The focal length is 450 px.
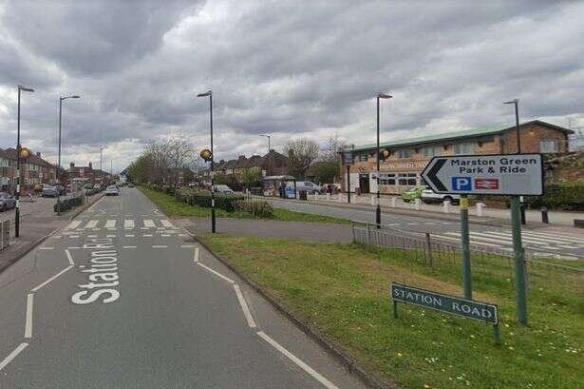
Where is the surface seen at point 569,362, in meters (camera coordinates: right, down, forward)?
(3.16, 1.92, 5.14)

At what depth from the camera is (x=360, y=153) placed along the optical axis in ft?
207

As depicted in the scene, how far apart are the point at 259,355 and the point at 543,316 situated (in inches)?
189

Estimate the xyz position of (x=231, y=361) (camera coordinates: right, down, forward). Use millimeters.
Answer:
(-726, 1996, 5383)

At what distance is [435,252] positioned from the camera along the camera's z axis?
12.8m

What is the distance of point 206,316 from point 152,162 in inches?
2568

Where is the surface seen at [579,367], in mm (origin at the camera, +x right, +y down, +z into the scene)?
(3204, 1925, 5020)

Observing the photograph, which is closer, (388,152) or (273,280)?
(273,280)

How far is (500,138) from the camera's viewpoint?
1641 inches

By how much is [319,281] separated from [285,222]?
51.1ft

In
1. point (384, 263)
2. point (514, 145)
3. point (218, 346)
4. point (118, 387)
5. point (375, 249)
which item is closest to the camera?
point (118, 387)

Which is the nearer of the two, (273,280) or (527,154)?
(527,154)

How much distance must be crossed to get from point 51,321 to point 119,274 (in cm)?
385

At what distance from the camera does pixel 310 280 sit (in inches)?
373

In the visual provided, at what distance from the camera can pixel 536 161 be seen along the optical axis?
611cm

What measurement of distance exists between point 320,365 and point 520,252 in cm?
337

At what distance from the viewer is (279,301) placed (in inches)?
307

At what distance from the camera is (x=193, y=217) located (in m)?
27.8

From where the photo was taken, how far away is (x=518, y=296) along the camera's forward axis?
6535 millimetres

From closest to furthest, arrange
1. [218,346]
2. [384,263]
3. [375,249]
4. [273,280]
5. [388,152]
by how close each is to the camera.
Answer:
[218,346], [273,280], [384,263], [375,249], [388,152]

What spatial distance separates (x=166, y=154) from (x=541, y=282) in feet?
191

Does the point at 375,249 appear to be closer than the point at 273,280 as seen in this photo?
No

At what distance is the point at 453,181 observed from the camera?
6852mm
